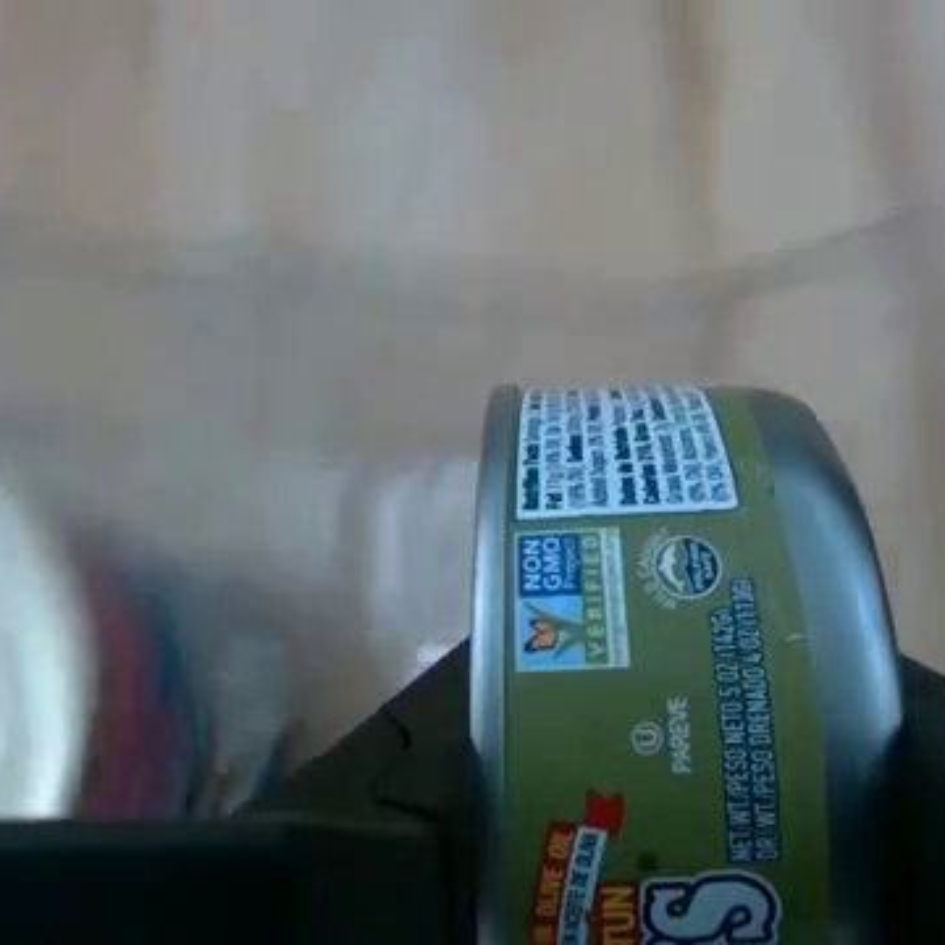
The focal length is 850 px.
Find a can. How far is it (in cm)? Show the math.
Position in the image: (689, 699)
Edge pixels: (473, 664), (896, 664)
Span in the image = 896 − 473 = 423 px
True span ≈ 3.6 cm
Distance from the camera = focal length × true span ÷ span in the image = 850 × 3.6 ÷ 423 = 7.2 cm
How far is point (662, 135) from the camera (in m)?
0.226
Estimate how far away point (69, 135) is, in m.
0.232
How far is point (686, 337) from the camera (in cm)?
21.2
